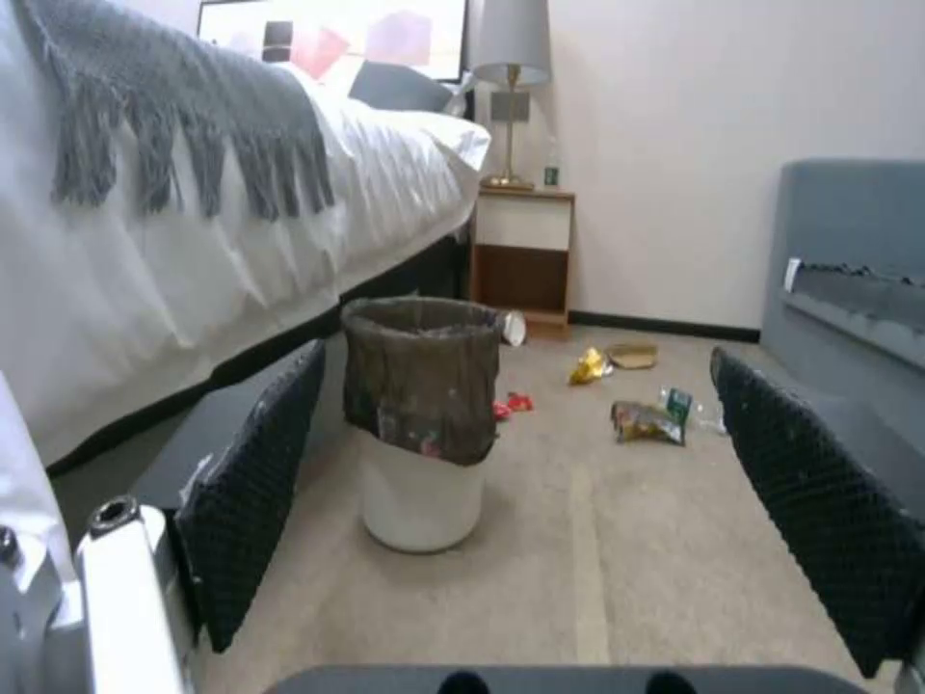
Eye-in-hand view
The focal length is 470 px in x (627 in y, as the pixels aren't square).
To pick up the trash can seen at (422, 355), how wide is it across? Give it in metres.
Roughly 0.199 metres
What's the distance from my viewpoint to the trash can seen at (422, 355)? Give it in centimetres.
Roughly 60.3 centimetres
